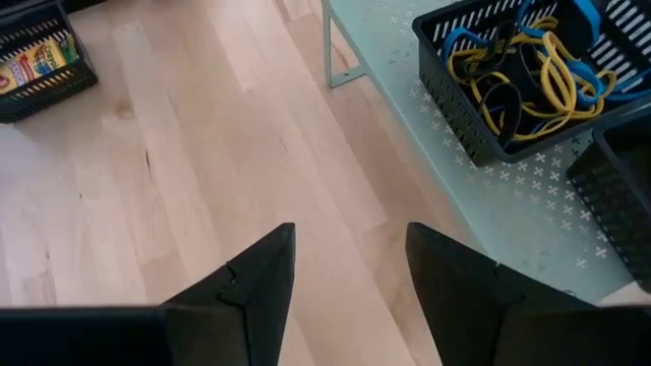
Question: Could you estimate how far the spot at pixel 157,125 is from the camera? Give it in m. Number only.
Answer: 0.429

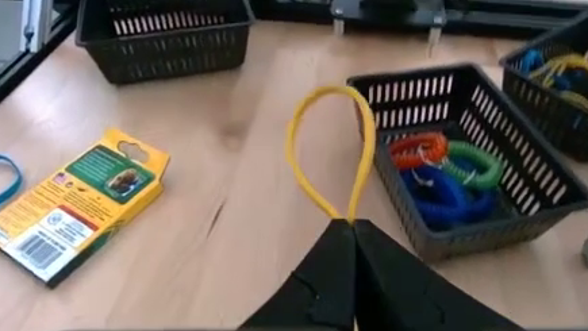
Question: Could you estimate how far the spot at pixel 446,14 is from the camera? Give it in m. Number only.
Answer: 0.488

